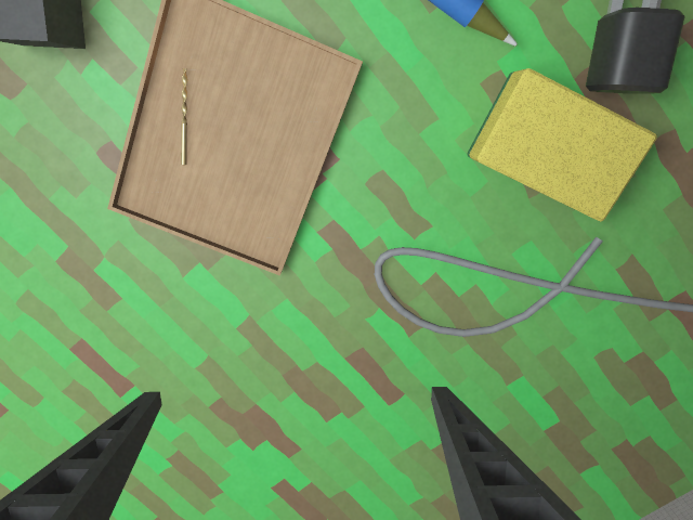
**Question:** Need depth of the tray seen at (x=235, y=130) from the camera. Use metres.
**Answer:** 0.326 metres

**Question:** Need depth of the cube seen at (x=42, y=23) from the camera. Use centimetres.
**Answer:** 27.5 centimetres

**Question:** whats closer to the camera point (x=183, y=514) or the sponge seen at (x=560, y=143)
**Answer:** the sponge seen at (x=560, y=143)

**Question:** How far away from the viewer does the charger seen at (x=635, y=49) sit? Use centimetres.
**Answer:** 27.2 centimetres

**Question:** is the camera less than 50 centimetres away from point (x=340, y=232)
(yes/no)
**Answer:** yes

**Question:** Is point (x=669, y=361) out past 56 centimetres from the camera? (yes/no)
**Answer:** no

